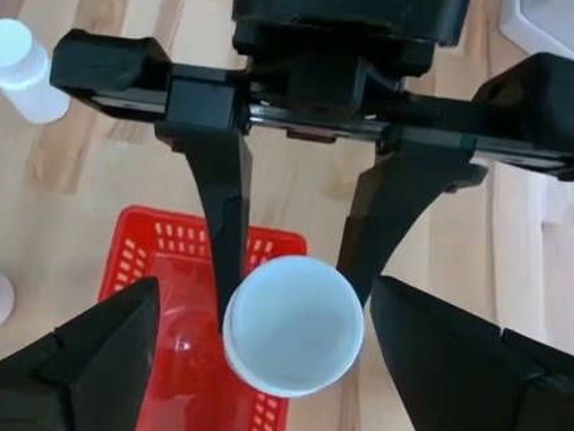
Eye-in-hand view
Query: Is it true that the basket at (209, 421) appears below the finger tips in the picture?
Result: Yes.
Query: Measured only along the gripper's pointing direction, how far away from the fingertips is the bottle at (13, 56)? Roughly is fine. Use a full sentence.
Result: Along where the gripper points, the separation between its tips and the bottle at (13, 56) is 19 cm.
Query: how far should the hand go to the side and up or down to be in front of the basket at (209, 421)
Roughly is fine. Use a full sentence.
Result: Centering the claw on the basket means moving it 3 cm left and 16 cm down.
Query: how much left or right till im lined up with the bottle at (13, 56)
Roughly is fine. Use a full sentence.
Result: The left/right displacement of the bottle at (13, 56) relative to the tool tip is 15 cm left.
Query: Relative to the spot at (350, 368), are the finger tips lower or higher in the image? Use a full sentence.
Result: The finger tips are higher in the image.
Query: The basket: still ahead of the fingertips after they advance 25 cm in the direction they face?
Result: no
